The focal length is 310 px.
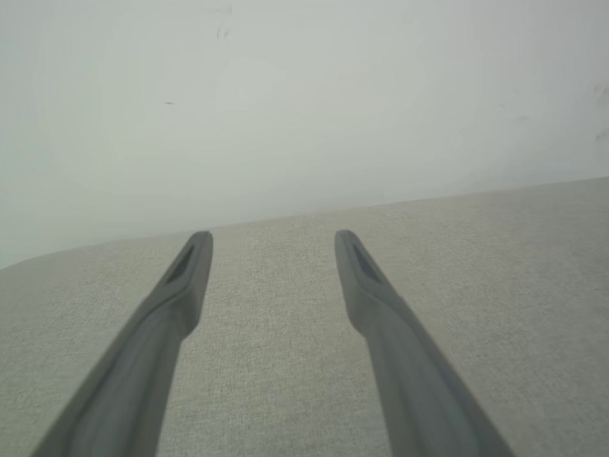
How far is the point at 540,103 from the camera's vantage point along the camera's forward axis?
0.61 m

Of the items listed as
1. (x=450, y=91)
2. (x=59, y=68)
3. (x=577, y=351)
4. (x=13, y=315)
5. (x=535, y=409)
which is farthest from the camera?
(x=450, y=91)

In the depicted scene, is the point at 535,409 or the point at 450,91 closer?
the point at 535,409

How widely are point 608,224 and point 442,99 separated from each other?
12.90 inches

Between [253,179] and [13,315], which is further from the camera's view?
[253,179]

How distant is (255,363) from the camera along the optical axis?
23.5 centimetres

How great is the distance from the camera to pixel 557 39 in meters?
0.55

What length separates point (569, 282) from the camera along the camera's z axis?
28.5 centimetres

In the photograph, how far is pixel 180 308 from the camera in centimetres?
7.9

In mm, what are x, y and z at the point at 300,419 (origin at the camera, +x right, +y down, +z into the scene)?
(-3, 122, 200)

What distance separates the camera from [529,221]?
383mm

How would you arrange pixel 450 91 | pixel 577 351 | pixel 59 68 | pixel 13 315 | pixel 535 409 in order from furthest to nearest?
pixel 450 91 → pixel 59 68 → pixel 13 315 → pixel 577 351 → pixel 535 409

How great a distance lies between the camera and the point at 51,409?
0.21 metres

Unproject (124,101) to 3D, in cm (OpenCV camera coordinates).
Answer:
(-30.3, -21.4, 49.3)

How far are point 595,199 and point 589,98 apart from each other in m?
0.34

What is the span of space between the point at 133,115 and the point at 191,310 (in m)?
0.54

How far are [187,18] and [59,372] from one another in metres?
0.49

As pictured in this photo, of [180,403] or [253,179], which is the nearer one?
[180,403]

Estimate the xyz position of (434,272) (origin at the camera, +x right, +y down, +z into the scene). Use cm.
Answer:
(12.5, 4.2, 30.9)

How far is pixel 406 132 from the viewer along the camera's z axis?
0.59 metres

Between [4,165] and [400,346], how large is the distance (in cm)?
73.3

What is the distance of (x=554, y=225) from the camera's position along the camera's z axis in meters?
0.37

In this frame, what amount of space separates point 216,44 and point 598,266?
0.56 m
